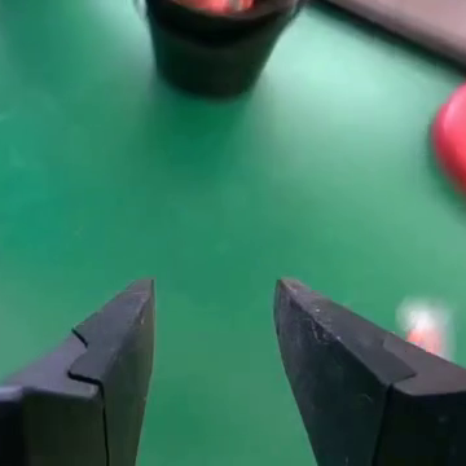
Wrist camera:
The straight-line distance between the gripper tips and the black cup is 0.275 meters.
